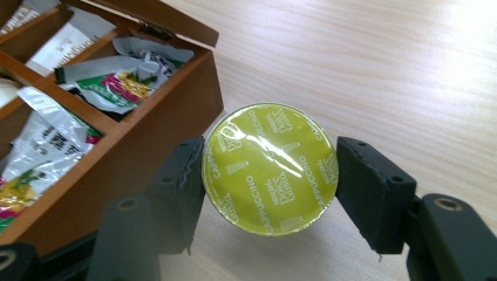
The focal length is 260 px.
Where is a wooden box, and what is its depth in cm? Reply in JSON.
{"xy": [113, 172], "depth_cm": 11.7}
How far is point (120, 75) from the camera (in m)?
0.140
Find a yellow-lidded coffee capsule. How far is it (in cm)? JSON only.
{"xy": [270, 163], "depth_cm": 8.7}
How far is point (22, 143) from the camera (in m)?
0.127
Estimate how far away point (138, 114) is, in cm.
11.9
